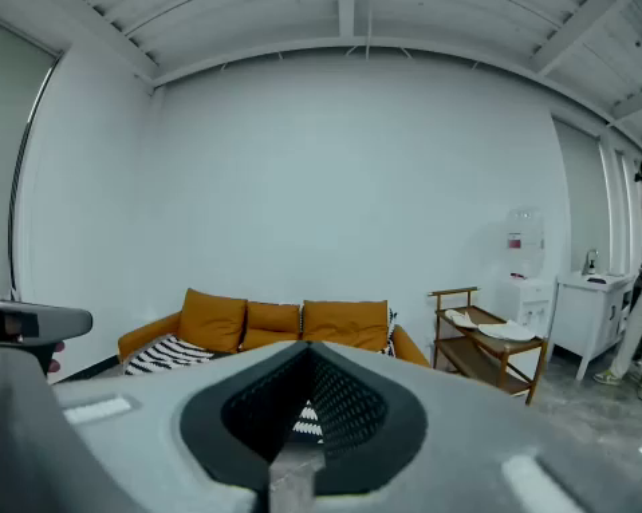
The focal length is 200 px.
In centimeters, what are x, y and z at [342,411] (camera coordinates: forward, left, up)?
(8.0, -1.0, -7.0)

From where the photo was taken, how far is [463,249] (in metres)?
1.283

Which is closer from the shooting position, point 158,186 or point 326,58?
point 326,58

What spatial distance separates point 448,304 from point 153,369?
183.3cm

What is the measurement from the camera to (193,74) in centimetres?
133.9

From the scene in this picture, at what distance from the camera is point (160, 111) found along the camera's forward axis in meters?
1.384

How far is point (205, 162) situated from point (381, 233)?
1457mm

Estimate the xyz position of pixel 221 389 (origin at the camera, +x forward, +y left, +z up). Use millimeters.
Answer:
(61, 35, -48)

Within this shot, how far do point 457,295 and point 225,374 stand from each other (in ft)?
5.152

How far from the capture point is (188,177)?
1403mm

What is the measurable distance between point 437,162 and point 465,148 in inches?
11.82

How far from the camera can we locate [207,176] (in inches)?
54.76

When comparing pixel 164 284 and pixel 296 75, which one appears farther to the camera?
pixel 164 284

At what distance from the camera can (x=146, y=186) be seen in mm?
1433

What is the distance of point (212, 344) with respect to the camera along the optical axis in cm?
112.4

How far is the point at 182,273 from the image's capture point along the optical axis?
1.443m

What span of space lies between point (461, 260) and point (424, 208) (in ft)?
1.515

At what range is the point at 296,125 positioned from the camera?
52.13 inches

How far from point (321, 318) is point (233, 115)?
167.8 cm

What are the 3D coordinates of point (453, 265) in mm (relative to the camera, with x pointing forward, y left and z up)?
(1296, -933, -77)
